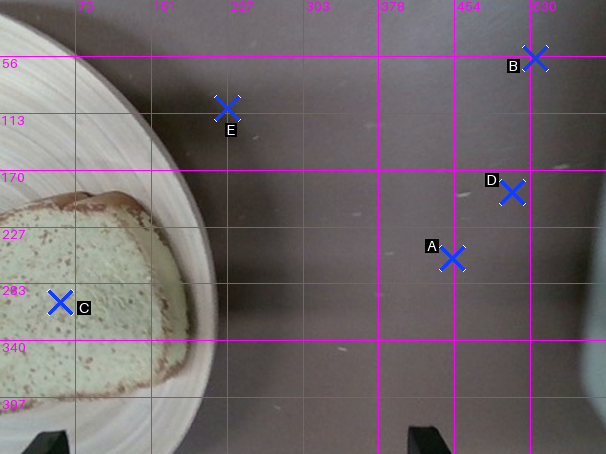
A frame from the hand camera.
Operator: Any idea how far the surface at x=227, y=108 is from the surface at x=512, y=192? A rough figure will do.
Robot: 0.15 metres
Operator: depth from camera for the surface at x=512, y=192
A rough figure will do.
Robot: 0.30 metres
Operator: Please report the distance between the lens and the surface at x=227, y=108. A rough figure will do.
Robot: 0.30 metres
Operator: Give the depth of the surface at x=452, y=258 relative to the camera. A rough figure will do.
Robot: 0.31 metres
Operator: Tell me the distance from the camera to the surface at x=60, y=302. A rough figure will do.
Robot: 0.30 metres
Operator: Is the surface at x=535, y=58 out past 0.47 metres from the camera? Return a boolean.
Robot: false
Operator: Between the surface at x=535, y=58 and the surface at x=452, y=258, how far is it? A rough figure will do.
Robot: 0.11 metres
